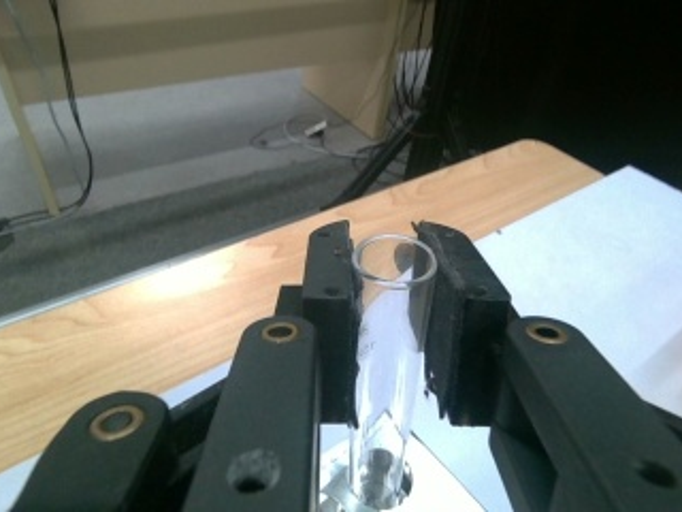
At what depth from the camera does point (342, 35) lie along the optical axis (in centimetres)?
151.2

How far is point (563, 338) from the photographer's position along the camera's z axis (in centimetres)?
7.3

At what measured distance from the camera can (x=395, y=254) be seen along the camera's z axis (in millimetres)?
97

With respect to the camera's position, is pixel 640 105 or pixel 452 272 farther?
pixel 640 105

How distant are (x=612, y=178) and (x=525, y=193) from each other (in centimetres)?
7.9

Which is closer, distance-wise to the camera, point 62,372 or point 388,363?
point 388,363

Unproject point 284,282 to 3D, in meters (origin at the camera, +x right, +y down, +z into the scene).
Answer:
(-0.038, 0.018, 0.313)

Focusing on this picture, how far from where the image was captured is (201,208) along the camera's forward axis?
1.438m

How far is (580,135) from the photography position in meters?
1.121

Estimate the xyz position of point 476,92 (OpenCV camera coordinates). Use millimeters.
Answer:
(386, -465, 1320)

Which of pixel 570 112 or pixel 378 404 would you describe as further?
pixel 570 112

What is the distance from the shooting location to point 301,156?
172.0 centimetres

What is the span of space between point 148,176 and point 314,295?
5.319 feet

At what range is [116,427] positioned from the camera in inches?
2.35

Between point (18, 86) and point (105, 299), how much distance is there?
44.22 inches

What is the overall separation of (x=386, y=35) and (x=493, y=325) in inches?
67.47

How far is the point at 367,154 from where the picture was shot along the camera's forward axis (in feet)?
5.755
